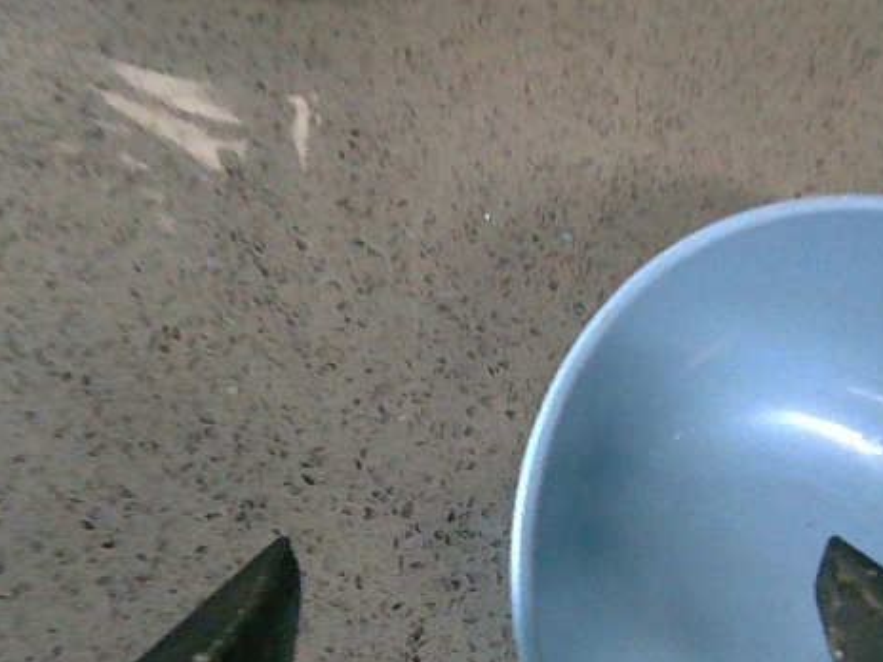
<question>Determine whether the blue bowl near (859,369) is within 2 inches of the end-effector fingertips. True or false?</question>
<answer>false</answer>
